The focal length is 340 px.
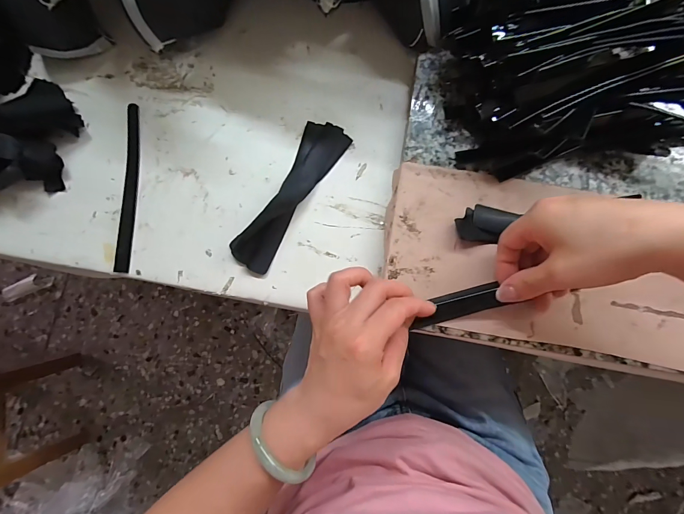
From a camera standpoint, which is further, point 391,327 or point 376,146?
point 376,146

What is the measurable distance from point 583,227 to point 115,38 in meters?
0.490

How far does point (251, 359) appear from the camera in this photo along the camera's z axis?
1.016m

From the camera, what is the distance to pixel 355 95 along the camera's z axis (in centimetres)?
35.9

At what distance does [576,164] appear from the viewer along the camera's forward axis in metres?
0.319

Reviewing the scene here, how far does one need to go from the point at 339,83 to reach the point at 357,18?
83 millimetres

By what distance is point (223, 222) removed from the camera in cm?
34.7

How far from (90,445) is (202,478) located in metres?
1.003

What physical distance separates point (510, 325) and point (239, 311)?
0.869 metres

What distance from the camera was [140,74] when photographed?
0.371 m

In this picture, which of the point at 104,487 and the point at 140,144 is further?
the point at 104,487

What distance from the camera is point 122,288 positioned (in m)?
1.046

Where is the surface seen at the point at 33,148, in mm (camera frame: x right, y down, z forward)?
(-312, -109, 342)

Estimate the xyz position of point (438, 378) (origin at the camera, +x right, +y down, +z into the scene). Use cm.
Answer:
(12.0, 15.1, 42.0)

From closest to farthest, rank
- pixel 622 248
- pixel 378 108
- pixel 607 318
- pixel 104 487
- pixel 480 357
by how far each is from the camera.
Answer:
pixel 622 248 → pixel 607 318 → pixel 378 108 → pixel 480 357 → pixel 104 487

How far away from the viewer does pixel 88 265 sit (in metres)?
0.340

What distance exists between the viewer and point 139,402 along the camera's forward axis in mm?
1005

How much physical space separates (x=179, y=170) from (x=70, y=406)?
1089mm

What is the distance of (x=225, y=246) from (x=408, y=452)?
0.895ft

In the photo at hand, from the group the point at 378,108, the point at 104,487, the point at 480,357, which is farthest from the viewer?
the point at 104,487

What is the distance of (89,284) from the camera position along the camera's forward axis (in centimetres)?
105.8

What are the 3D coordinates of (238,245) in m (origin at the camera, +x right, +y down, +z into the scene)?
(-0.104, -0.012, 0.339)

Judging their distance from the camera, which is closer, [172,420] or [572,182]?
[572,182]
